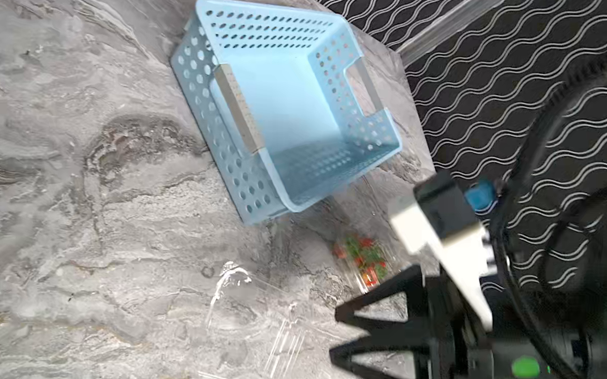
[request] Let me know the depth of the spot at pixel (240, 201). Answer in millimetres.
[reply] approx. 367 millimetres
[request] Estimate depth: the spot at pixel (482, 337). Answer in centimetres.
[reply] approx. 22.1 centimetres
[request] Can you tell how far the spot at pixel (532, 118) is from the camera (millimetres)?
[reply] approx. 774 millimetres
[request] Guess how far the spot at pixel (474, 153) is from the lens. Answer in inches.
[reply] approx. 33.4 inches
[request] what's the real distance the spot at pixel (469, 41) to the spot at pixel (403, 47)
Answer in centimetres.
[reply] approx. 15.6 centimetres
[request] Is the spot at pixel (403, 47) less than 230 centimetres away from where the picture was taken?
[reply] yes
